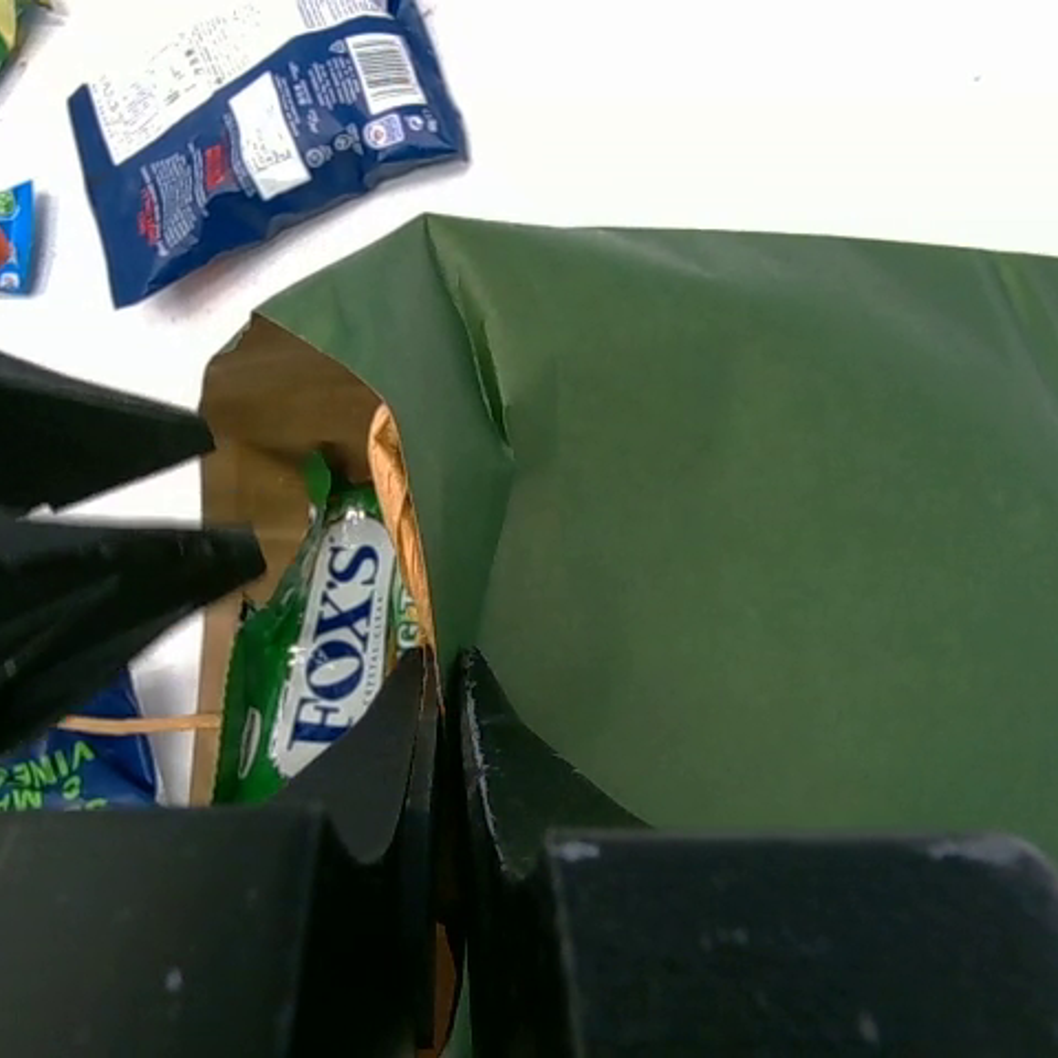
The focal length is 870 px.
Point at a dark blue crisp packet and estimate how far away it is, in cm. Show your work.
Location: (272, 115)
Edge pixels: (89, 190), (429, 39)
Apparent size = √((429 − 89)² + (190 − 39)²) = 372 px
Actual size ≈ 18.9 cm
Depth = focal length × actual size / apparent size = 870 × 18.9 / 372 = 44.2 cm
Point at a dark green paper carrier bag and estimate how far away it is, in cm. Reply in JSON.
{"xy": [781, 505], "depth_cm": 19.1}
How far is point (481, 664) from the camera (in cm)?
13.1
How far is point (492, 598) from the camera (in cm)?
15.3
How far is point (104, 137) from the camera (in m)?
0.444
